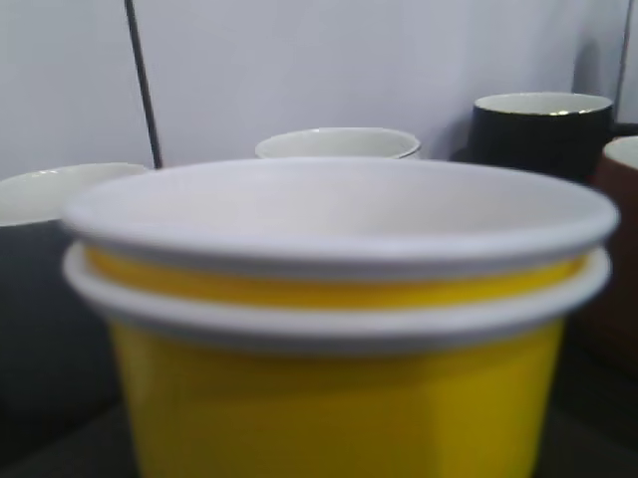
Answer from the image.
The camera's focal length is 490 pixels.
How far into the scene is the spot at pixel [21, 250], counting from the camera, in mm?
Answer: 138 mm.
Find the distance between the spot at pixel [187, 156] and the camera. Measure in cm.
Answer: 27.1 cm.
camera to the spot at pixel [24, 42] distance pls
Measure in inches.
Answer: 8.7 in.
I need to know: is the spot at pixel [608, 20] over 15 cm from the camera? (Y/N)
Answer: Y.
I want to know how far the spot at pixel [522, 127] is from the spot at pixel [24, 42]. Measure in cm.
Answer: 25.4 cm.
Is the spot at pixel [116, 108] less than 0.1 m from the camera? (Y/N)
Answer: N.
